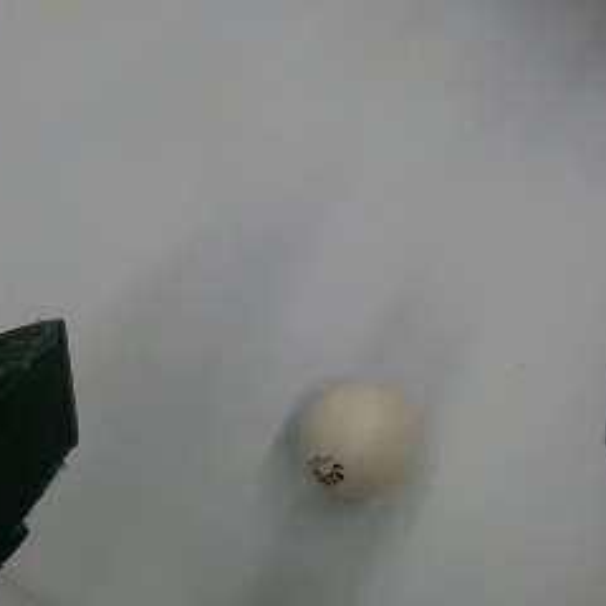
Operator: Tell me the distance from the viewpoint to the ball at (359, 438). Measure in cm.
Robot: Its depth is about 17.5 cm.
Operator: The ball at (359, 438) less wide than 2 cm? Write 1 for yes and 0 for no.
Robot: 0
